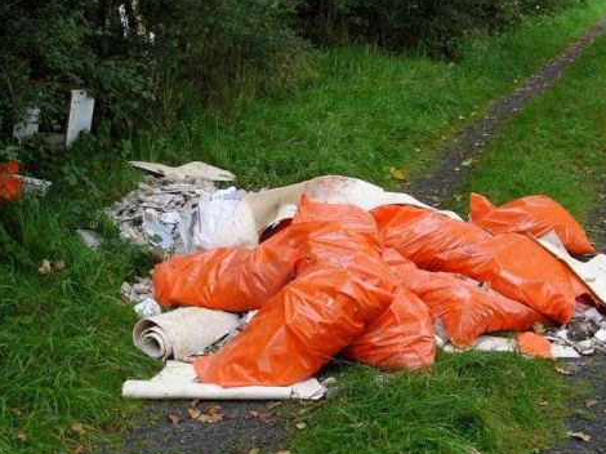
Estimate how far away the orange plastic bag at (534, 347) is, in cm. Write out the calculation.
Opposite edges: (516, 341), (551, 346)
True size ≈ 20.9 cm
Apparent size = √((551 − 516)² + (346 − 341)²) = 35 px
Focal length ≈ 890 px
Distance = focal length × true size ÷ apparent size = 890 × 20.9 ÷ 35 = 531.5 cm
